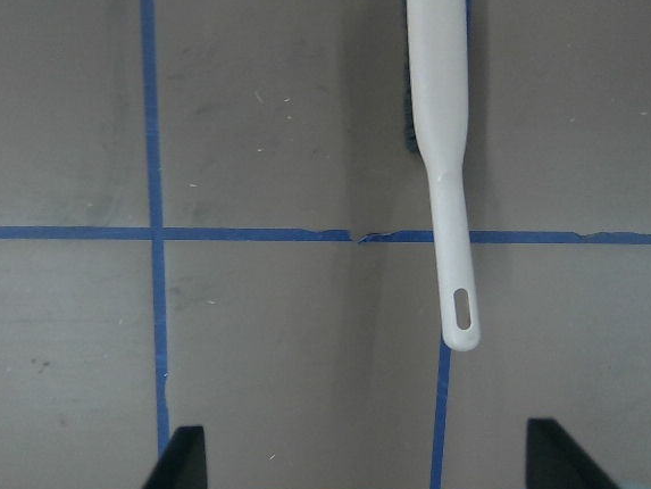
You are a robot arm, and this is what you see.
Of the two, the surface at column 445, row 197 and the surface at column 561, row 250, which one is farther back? The surface at column 561, row 250 is further away.
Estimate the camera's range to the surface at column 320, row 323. Somewhere near 44 centimeters.
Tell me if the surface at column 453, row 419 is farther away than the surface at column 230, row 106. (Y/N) Y.
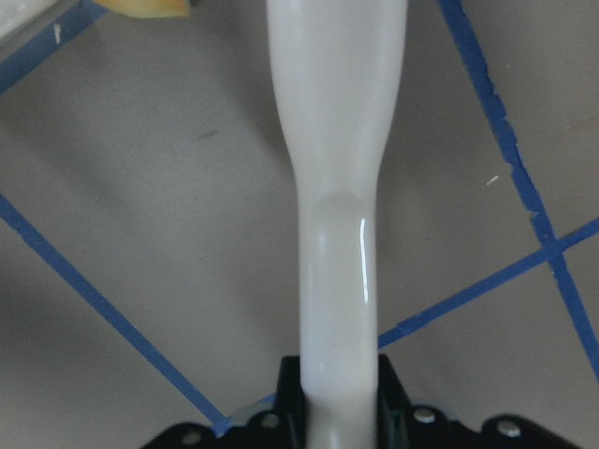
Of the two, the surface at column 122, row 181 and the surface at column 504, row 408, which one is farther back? The surface at column 504, row 408 is further away.
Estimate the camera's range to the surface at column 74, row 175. Somewhere near 22 centimeters.
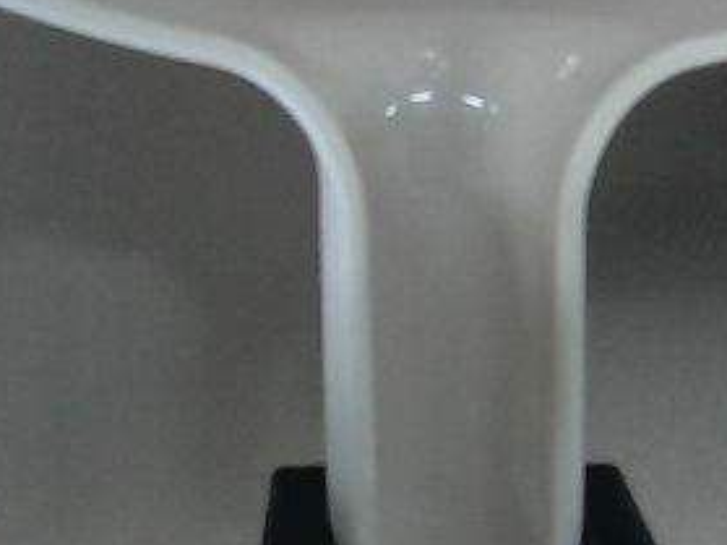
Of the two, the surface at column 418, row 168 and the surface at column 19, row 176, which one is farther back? The surface at column 19, row 176 is further away.
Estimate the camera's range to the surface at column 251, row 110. Somewhere near 20 centimeters.
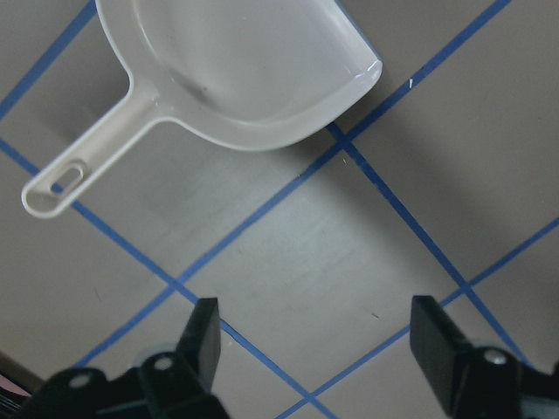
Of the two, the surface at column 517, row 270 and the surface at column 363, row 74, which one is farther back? The surface at column 517, row 270 is further away.
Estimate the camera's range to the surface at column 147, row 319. Somewhere near 46 centimeters.
